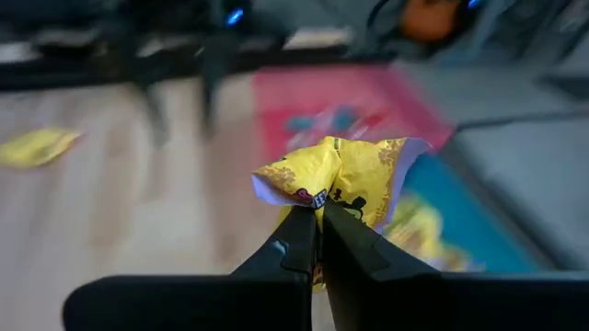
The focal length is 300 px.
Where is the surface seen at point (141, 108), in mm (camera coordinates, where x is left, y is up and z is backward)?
(245, 89, -483)

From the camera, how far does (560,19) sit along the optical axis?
2874mm

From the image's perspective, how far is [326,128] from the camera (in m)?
0.470

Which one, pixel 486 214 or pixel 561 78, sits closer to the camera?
pixel 486 214

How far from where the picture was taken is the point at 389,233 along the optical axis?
0.297m

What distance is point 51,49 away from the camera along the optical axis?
0.743ft

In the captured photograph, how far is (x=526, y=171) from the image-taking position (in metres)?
1.693

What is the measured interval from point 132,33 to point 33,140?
0.322 meters

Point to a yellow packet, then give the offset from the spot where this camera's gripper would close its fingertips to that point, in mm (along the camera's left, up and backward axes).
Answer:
[340,179], offset (-8, 12, -7)

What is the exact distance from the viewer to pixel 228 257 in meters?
0.317

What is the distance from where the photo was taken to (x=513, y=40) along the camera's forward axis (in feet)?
9.401

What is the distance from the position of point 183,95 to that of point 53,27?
32.8 cm

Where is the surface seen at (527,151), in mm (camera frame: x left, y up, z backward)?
(-1435, 78, -1819)

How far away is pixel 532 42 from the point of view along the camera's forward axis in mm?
2680

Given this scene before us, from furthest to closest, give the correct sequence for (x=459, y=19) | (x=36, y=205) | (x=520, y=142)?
(x=459, y=19) > (x=520, y=142) > (x=36, y=205)

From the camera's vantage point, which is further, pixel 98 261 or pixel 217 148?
pixel 217 148

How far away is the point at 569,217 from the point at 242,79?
1786 mm

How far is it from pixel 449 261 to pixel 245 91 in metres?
0.412
